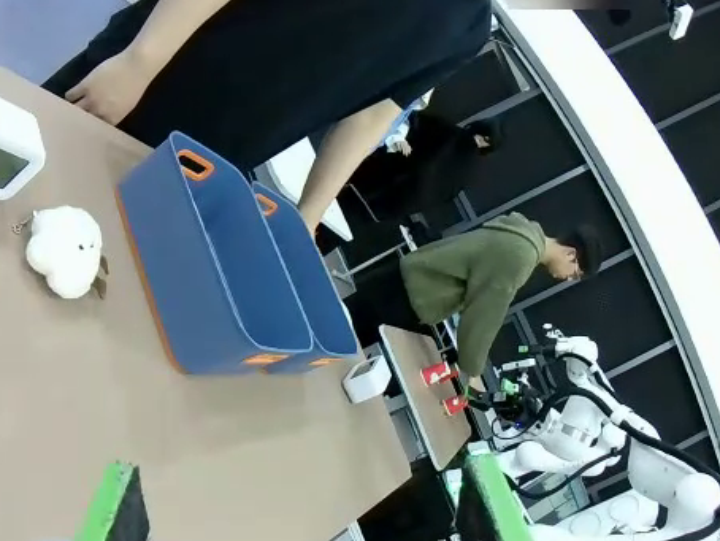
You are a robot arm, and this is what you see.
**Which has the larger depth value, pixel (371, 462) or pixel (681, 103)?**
pixel (681, 103)

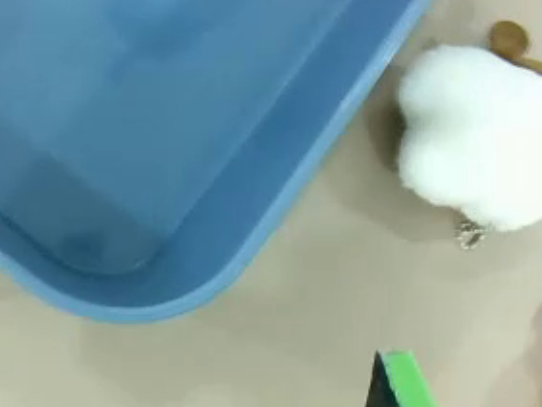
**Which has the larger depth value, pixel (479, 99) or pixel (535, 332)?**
pixel (535, 332)

